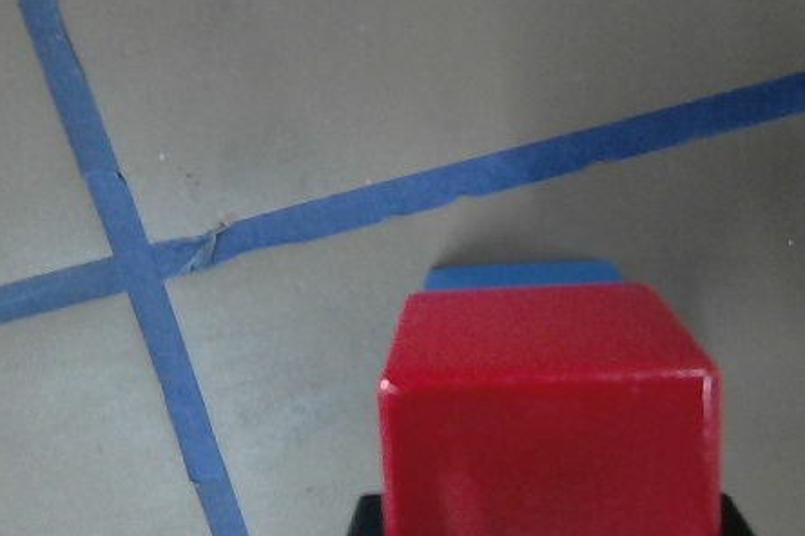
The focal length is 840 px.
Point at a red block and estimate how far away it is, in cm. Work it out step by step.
Position in the image: (552, 411)
Opposite edges: (386, 482), (717, 471)
Span in pixels = sqrt((717 - 386)^2 + (482 - 471)^2) = 331 px
Actual span ≈ 4.9 cm
Distance = focal length * actual span / span in pixels = 840 * 4.9 / 331 = 12.4 cm
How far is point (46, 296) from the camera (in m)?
0.221
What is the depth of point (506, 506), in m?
0.123
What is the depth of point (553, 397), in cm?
12.1
